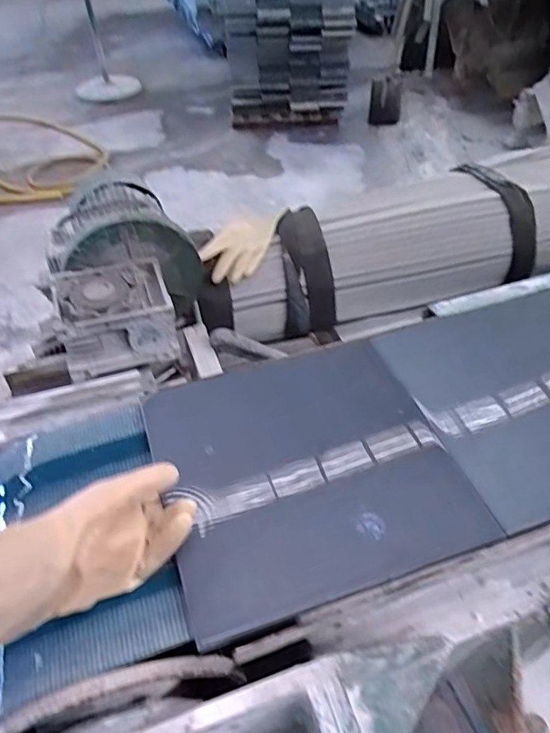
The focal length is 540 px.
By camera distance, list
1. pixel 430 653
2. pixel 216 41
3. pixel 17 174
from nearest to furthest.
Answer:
1. pixel 430 653
2. pixel 17 174
3. pixel 216 41

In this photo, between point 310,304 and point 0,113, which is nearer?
point 310,304

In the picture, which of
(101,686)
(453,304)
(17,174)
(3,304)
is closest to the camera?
(101,686)

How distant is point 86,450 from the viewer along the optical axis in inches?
24.38

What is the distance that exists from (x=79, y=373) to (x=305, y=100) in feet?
6.87

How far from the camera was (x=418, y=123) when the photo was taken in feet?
8.44

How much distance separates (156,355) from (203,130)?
2.13m

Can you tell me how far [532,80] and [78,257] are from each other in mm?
2411

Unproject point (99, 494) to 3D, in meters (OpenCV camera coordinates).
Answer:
(-0.156, 0.115, 0.480)

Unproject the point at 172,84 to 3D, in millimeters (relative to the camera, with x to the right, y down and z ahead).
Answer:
(-466, -1277, 2510)

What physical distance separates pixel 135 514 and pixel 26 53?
7.821 feet

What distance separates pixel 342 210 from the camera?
1057mm

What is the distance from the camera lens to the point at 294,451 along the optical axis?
0.65 meters

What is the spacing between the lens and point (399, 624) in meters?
0.62

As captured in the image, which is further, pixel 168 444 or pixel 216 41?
pixel 216 41

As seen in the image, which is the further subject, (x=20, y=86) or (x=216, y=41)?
(x=216, y=41)

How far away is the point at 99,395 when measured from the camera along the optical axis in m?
0.71

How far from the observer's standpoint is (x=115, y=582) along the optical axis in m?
0.49

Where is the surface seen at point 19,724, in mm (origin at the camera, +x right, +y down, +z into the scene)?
(-212, 297, 441)

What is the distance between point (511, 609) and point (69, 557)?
499mm

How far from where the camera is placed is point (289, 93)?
8.012ft

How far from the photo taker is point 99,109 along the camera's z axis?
231.4 centimetres

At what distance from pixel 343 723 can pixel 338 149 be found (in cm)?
230.2
